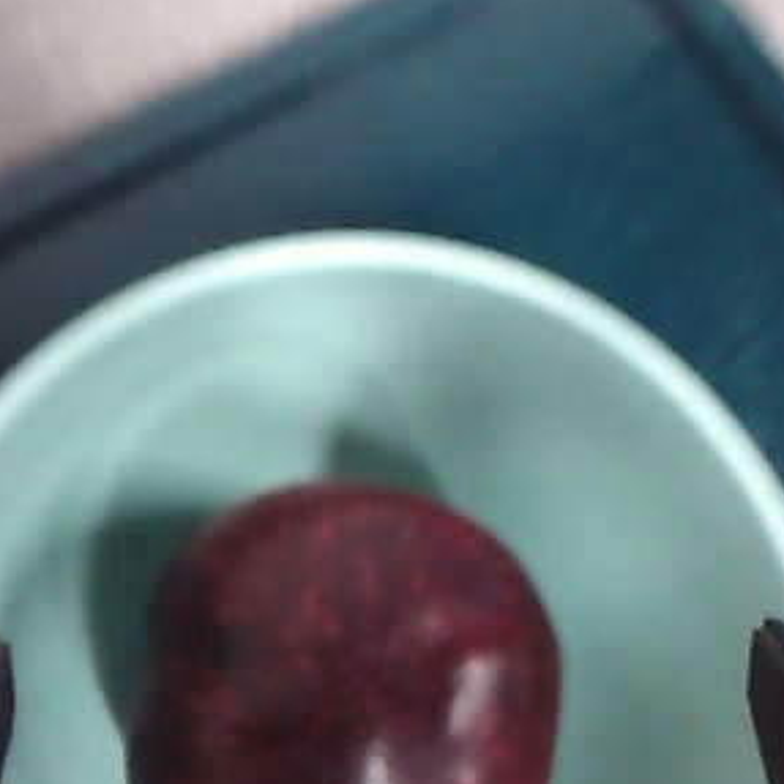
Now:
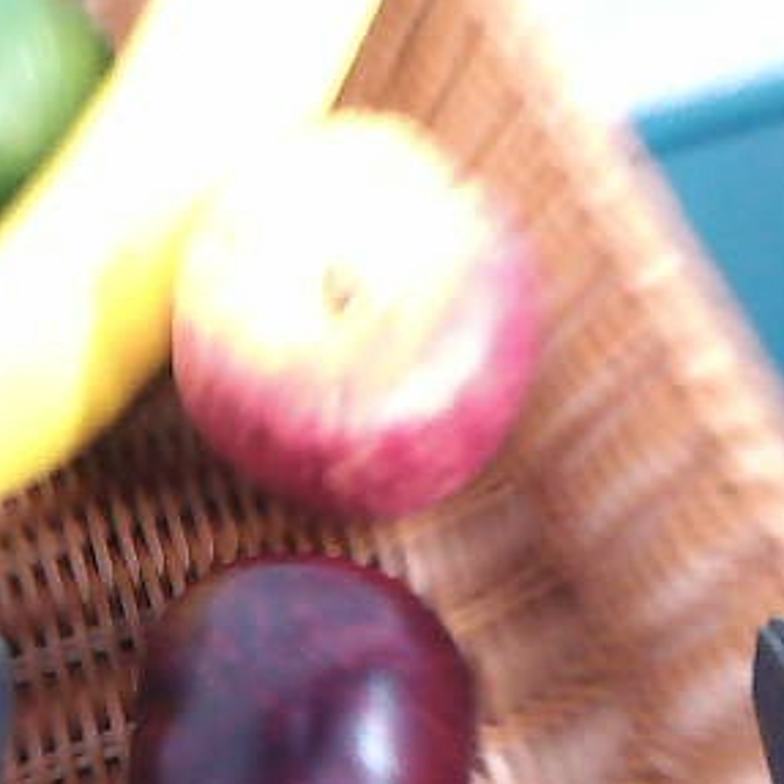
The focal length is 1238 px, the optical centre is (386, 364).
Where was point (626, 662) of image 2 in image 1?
out of view
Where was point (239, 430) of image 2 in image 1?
out of view
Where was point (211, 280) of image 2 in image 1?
out of view
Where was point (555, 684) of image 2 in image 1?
out of view
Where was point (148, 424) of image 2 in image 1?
out of view
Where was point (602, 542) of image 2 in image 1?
out of view
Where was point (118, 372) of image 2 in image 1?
out of view
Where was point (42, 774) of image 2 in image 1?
out of view
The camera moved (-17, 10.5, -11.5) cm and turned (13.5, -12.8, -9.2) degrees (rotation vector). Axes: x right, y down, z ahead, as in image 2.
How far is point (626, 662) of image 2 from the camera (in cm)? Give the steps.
In image 1: out of view, so can't triangulate
Depth ~ 24.9 cm
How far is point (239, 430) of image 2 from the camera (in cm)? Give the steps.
In image 1: out of view, so can't triangulate
Depth ~ 22.1 cm
